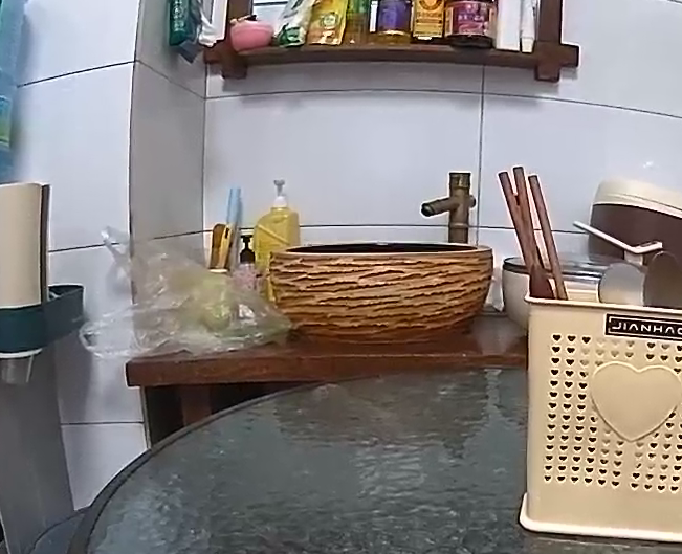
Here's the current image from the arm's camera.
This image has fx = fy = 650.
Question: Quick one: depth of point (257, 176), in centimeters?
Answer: 139.9

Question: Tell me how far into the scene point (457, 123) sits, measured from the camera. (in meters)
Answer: 1.357

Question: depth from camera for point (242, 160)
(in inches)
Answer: 55.0

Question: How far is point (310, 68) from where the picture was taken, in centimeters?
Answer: 137.2

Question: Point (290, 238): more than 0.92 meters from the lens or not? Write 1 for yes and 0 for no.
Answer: 1

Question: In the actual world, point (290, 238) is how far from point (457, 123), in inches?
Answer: 16.8

